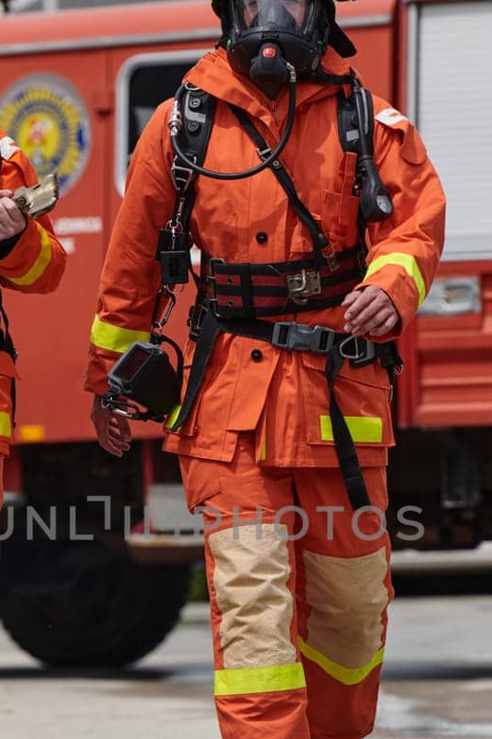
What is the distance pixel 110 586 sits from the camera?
23.0 meters

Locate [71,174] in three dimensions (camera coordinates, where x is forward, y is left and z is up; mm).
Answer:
(20573, 708, 789)

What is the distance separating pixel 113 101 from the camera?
20.5 m

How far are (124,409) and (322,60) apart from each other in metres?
0.92

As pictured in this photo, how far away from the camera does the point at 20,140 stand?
20.9 metres

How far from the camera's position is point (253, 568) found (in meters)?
10.8

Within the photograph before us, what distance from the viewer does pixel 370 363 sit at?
11368mm

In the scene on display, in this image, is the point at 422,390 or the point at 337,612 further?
the point at 422,390

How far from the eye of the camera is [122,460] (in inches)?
831

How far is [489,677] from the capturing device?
21590 millimetres

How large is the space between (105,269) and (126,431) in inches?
18.4

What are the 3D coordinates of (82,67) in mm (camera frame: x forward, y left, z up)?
(20539, 660, 1219)

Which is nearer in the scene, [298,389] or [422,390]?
[298,389]

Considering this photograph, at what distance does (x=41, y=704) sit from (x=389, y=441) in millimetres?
7775

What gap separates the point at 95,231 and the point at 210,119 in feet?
30.1

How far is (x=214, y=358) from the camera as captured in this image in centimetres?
1130

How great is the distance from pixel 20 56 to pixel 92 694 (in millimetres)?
2660

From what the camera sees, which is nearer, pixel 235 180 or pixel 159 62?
pixel 235 180

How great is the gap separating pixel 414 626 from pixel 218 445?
60.3 ft

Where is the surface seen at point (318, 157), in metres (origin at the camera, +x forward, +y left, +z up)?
(11.28, -0.16, 0.47)

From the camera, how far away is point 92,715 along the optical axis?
1808 centimetres
